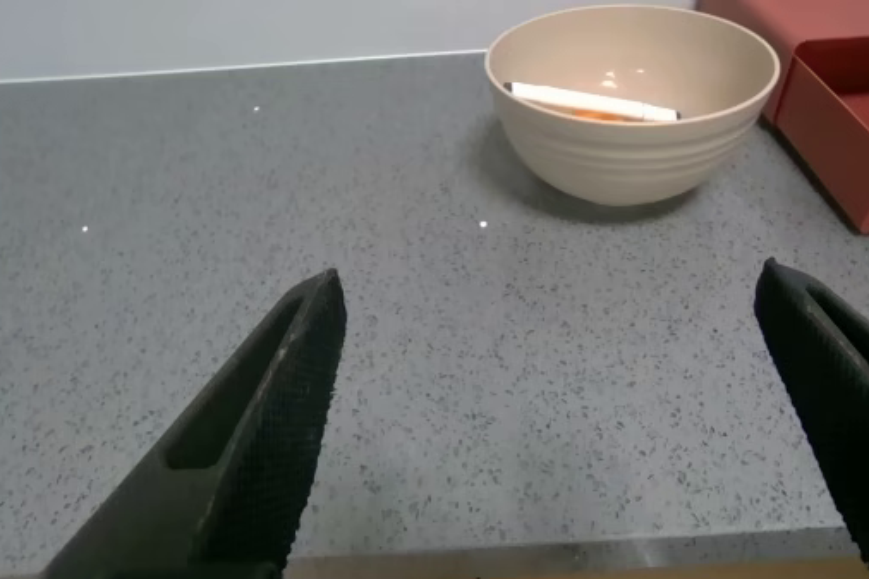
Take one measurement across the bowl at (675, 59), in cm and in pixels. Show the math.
Physical span ~ 16.5 cm
Edges: (495, 105), (763, 105)
Apparent span = 763 - 495 = 268 px
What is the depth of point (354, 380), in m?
0.317
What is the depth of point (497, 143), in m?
0.490
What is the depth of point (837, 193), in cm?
40.1
